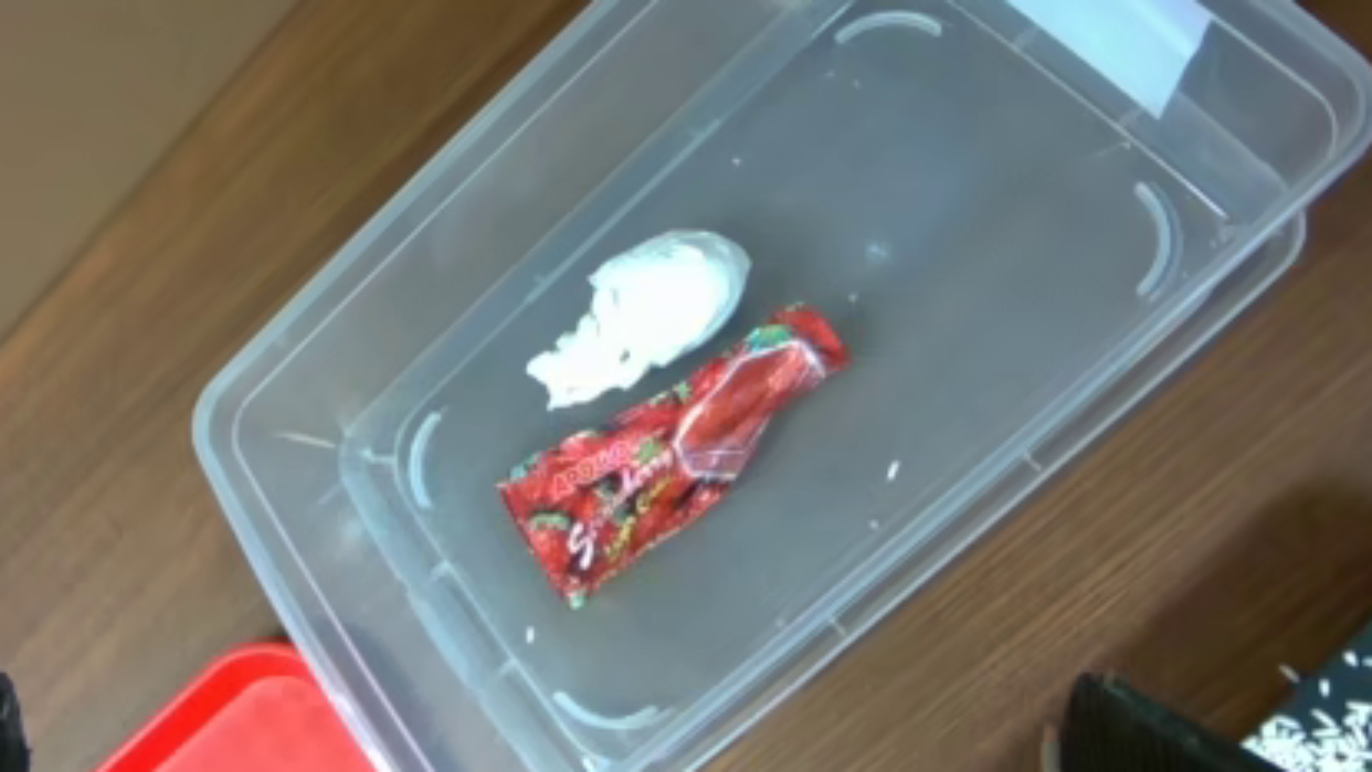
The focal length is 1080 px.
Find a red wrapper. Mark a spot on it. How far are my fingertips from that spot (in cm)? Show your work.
Where the fingertips would meet: at (534, 722), depth ≈ 9.5 cm
Red wrapper: at (631, 478), depth ≈ 39.4 cm
Forward = object depth − fingertip depth = 39.4 − 9.5 = 29.9 cm
Right of the fingertips ≈ 3.5 cm
Down from the fingertips ≈ 2.1 cm
Straight-line distance = √(forward² + right² + down²) = √(29.9² + 3.5² + 2.1²) = 30.2 cm
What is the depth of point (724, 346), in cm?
40.3
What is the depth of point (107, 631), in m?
0.487
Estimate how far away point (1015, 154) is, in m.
0.384
